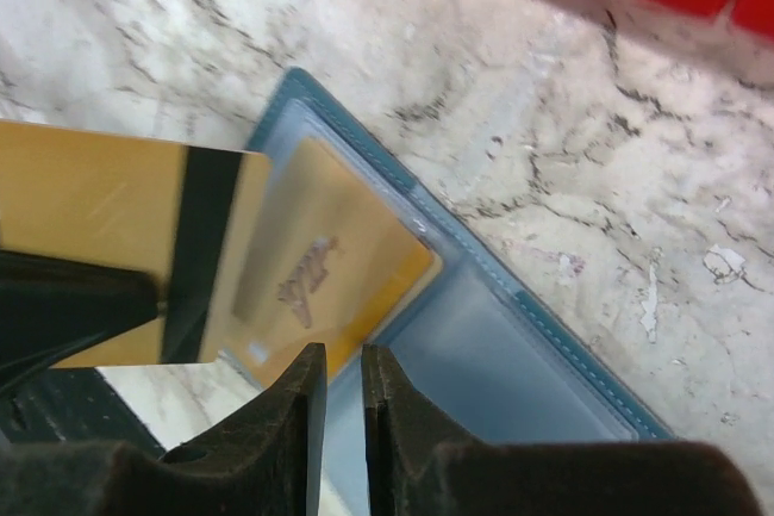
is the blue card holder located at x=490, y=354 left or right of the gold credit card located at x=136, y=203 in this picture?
Right.
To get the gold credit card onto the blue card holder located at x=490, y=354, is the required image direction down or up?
Down.
